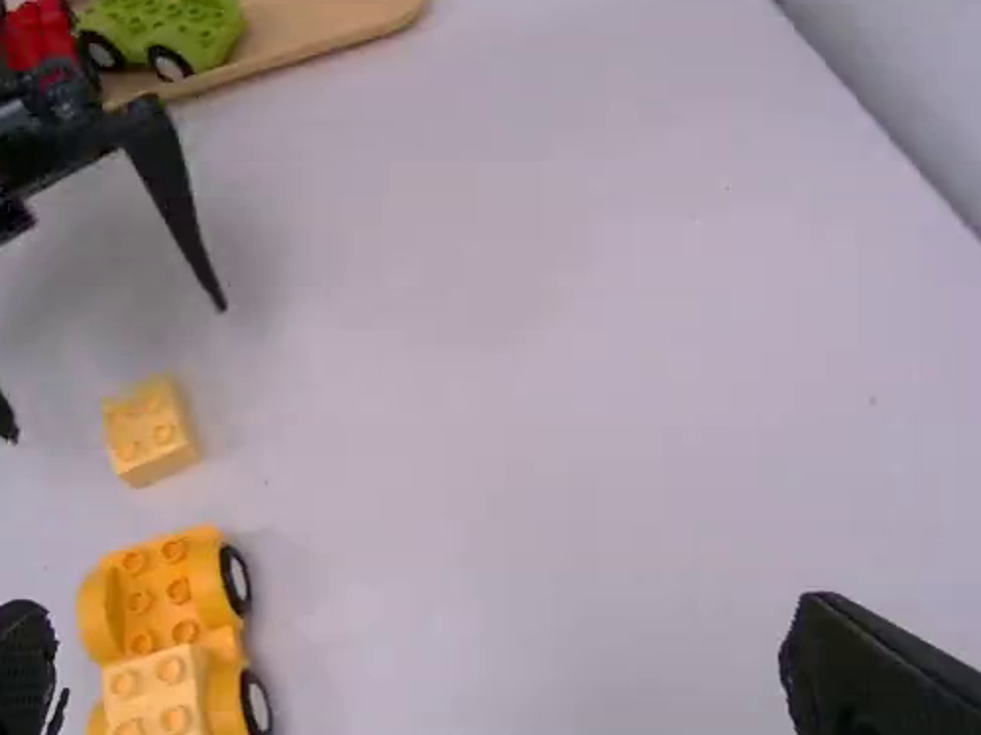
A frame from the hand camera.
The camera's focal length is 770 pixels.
For the fingertips to be even with the green car, the arm must advance 16.4 inches.
In the camera picture, the vertical way to aim at the green car is up.
Straight-line range from the fingertips to the yellow plastic block located at [152, 443]: 10.2 inches.
Horizontally, the green car is offset from the gripper to the left.
